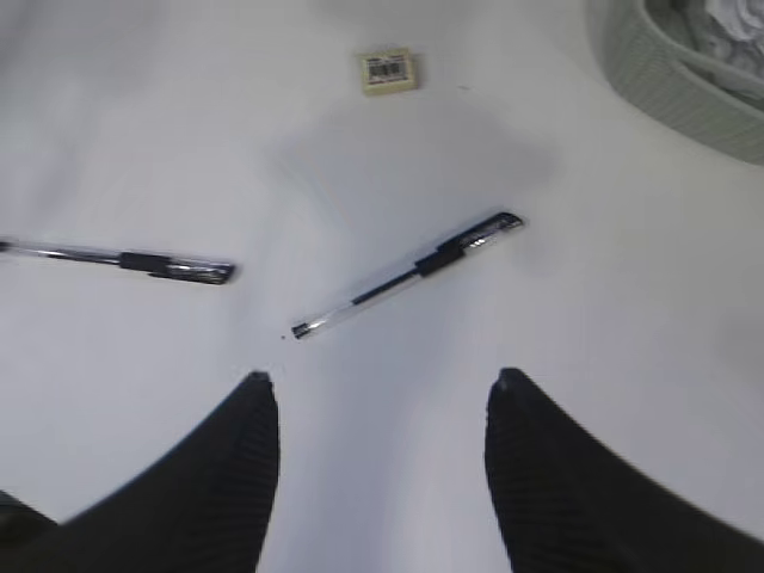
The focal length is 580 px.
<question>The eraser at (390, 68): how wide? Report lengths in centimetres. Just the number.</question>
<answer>3.4</answer>
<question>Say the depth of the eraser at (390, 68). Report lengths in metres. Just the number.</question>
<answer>0.355</answer>
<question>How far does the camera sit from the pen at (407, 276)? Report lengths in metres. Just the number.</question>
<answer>0.348</answer>
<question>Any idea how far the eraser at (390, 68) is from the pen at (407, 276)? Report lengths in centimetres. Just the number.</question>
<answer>12.6</answer>
